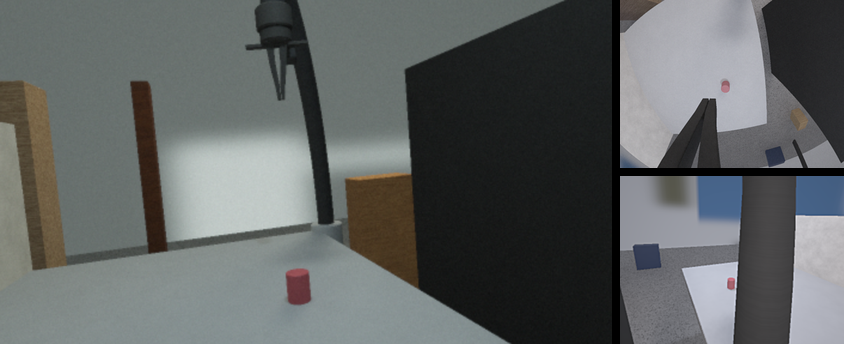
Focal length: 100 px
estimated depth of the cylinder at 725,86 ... 0.420 m
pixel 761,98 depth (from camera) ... 0.507 m
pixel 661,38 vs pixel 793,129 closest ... pixel 661,38
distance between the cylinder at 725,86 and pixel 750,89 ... 0.133 m
